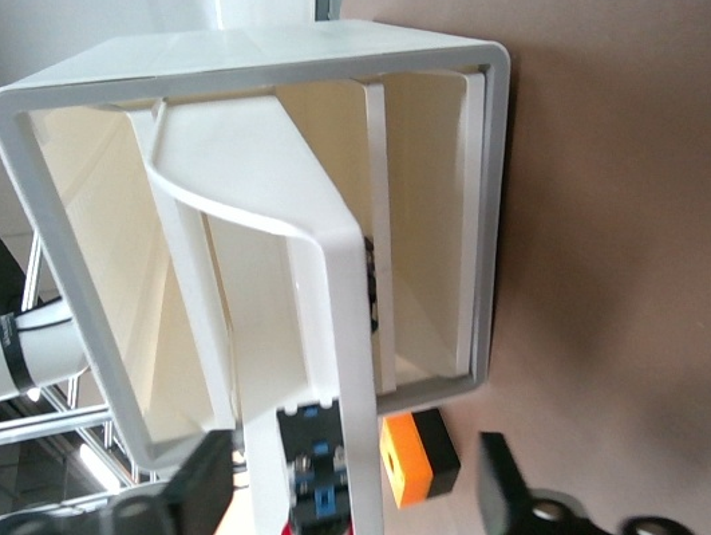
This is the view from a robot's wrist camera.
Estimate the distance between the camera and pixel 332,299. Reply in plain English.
Pixel 332,299 sits about 0.162 m away.
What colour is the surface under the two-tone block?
Brown
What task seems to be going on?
The gripper seems to be working near an open white drawer unit and an orange and black block.
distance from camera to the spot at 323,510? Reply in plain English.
About 0.249 m.
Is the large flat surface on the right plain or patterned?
Plain
